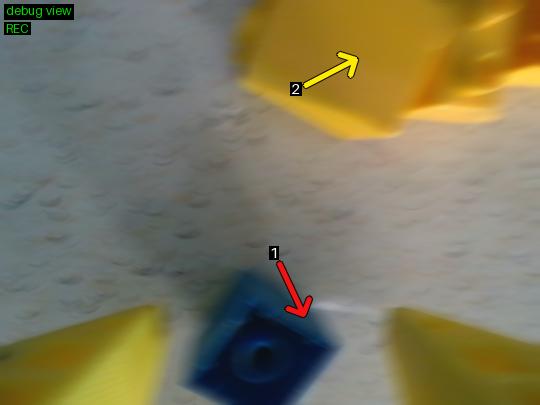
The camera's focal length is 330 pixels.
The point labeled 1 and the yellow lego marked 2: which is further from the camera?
the point labeled 1
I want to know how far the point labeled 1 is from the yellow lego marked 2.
approximately 7.5cm
